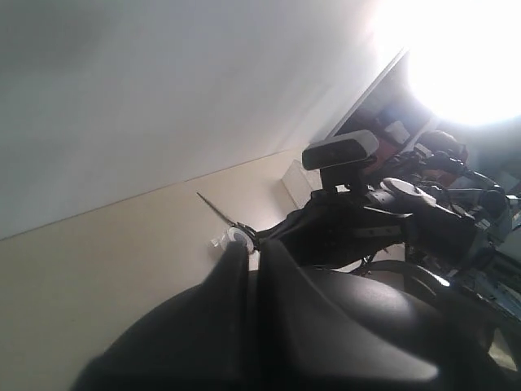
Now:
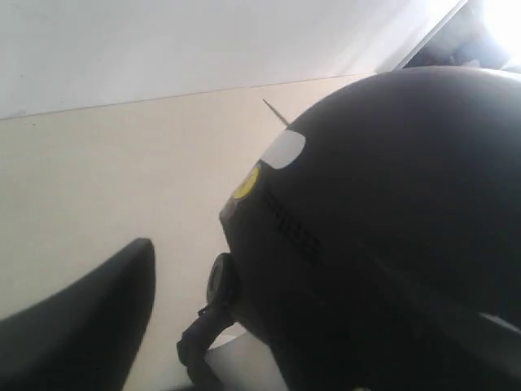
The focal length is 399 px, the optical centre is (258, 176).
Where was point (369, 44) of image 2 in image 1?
[298, 123]
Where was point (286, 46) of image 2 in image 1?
[217, 142]
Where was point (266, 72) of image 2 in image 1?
[199, 165]
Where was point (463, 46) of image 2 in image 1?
[387, 107]
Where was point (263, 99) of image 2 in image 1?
[197, 192]
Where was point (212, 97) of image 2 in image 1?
[143, 200]
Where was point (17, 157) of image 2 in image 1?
out of view
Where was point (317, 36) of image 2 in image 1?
[246, 128]
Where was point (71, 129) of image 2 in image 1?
out of view
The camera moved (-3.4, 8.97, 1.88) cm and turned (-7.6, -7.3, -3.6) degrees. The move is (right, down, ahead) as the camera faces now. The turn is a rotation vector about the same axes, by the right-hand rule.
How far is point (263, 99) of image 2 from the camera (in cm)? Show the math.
Same point in image 1: (197, 192)
Lens distortion: small
Corrected for the turn = (197, 192) rotated by (7.6, 7.3, 3.6) degrees = (249, 137)
Parallax in y = 137 - 99 = 38 px
Pixels from centre = 137 - 176 = -39 px
Depth = (focal length × move down - pixels from centre × move ahead) / parallax = (399 × 8.97 - (-39) × 1.88) / 38 = (3579.03 - (-73.32)) / 38 = 3652.35 / 38 = 96.1 cm
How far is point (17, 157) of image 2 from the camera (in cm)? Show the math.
Same point in image 1: out of view, so can't triangulate
Estimated depth ≈ 46.3 cm
